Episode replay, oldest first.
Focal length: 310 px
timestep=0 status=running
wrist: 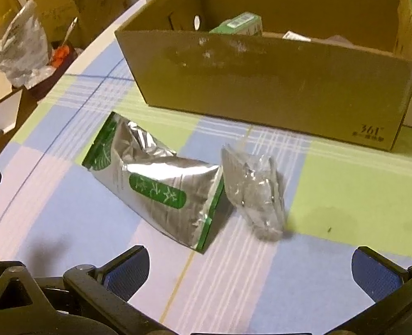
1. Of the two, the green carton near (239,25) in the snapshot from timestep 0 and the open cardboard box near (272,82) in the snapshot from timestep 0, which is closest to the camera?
The open cardboard box
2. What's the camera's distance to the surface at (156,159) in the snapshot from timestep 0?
31.9 centimeters
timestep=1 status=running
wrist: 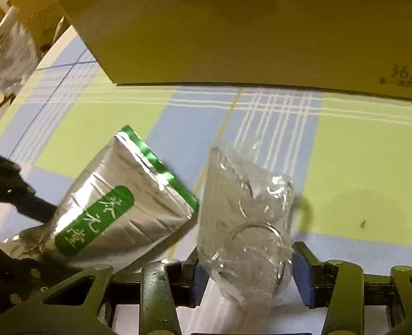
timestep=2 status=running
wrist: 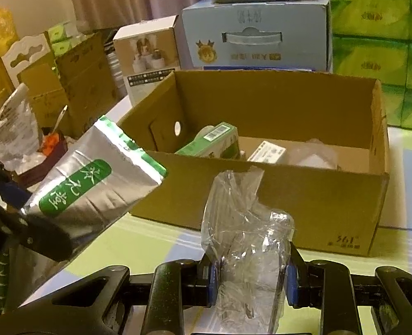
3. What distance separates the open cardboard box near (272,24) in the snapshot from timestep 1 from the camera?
20.3 centimeters
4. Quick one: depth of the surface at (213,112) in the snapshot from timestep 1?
26.9 centimeters
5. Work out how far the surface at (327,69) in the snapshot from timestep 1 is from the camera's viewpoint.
21.9 centimeters
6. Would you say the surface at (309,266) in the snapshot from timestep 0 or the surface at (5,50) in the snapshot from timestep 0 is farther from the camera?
The surface at (5,50) in the snapshot from timestep 0
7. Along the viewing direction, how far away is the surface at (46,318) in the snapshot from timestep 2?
5.9 centimeters
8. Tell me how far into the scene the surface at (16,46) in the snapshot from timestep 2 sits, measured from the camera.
125.6 centimeters
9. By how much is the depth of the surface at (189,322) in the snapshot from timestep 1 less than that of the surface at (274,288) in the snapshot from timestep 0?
8.2 centimeters
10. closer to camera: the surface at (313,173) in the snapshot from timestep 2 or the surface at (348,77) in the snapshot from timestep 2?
The surface at (313,173) in the snapshot from timestep 2
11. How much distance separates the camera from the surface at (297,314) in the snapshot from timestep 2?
28.2 centimeters
